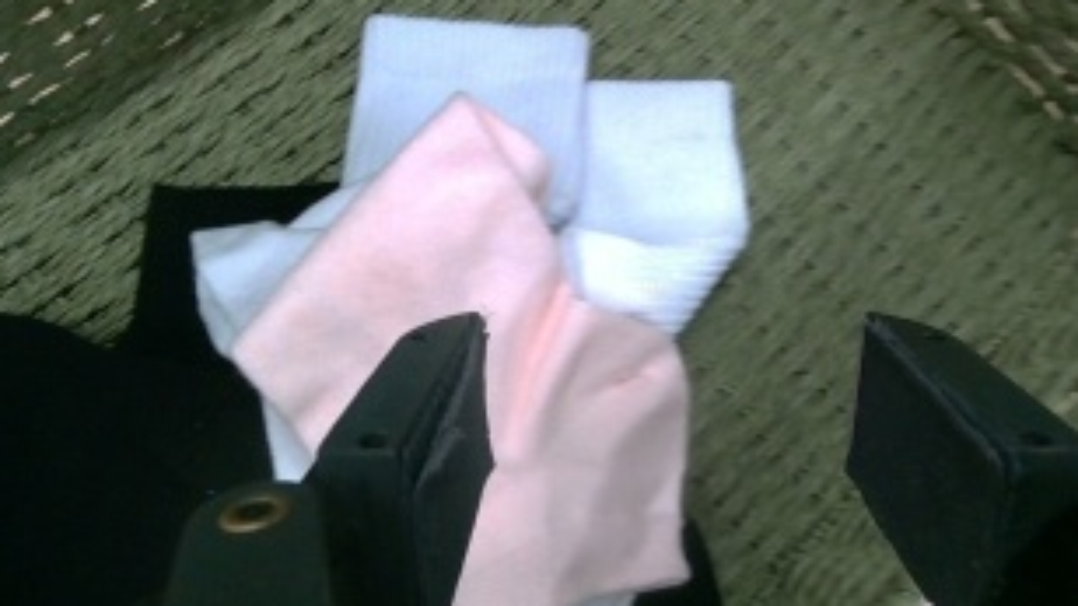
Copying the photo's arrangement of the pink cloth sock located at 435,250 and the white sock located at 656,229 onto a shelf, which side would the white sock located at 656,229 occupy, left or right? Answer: right
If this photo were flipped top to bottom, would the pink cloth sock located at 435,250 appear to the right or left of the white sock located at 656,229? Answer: left
